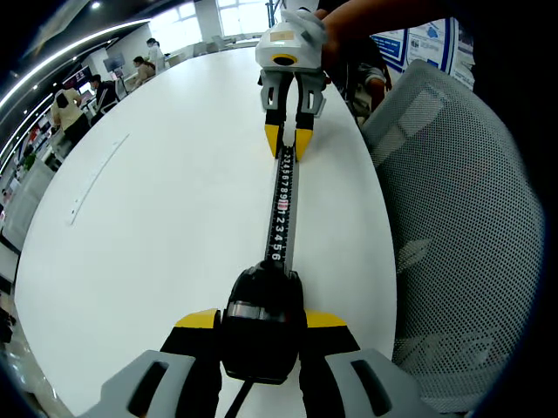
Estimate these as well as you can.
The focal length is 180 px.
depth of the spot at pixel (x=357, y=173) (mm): 237
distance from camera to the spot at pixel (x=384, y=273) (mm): 167
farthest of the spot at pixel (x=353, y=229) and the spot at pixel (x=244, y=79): spot at pixel (x=244, y=79)
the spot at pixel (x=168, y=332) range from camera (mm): 150
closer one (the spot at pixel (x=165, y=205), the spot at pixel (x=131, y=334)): spot at pixel (x=131, y=334)
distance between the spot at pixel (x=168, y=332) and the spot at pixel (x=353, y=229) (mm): 236
